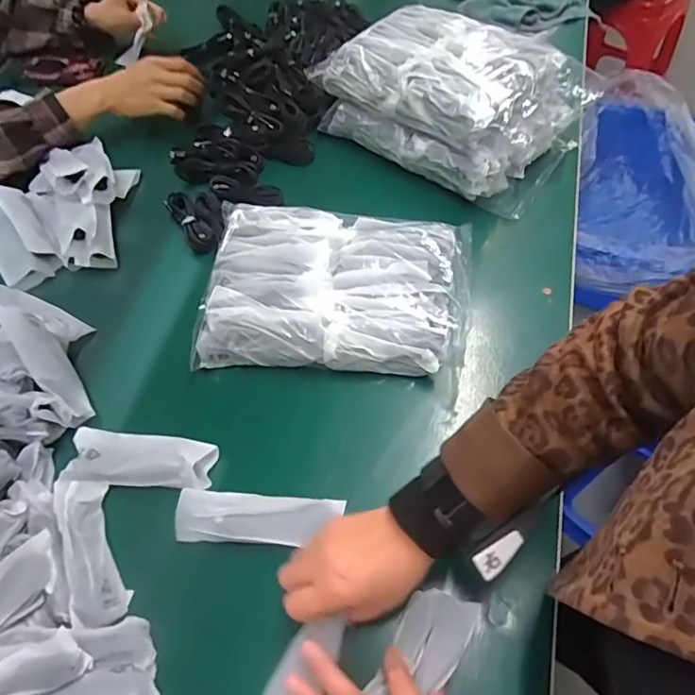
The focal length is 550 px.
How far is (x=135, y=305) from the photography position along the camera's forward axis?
0.695 meters

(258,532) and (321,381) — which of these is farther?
(321,381)

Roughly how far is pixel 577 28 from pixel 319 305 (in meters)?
0.746

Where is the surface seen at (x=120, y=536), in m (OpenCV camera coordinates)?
(-0.224, 0.187, 0.538)

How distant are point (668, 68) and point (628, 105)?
1.613 ft

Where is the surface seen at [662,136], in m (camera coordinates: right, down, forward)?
(0.896, -0.600, 1.552)

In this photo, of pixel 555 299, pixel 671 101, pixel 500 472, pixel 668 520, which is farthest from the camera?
pixel 671 101

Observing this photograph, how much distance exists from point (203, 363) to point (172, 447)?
10.3cm

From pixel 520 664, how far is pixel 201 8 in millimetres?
1217

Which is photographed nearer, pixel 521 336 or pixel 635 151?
pixel 521 336

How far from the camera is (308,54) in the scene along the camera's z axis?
0.921m

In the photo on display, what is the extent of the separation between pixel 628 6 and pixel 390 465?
158.6 centimetres

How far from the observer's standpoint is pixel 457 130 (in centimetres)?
65.6

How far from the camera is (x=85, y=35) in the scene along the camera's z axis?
0.947m

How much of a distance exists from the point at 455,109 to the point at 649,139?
123.4cm

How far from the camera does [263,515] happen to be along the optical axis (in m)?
0.512

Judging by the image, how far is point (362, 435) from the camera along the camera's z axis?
1.902 ft

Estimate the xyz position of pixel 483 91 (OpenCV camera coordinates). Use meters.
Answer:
(0.161, -0.302, 0.642)

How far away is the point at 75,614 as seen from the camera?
1.534 ft

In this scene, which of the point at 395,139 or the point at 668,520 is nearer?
the point at 668,520

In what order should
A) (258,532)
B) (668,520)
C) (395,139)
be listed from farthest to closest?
1. (395,139)
2. (258,532)
3. (668,520)

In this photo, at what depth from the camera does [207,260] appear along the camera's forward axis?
0.717m

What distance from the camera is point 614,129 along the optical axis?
1577 mm
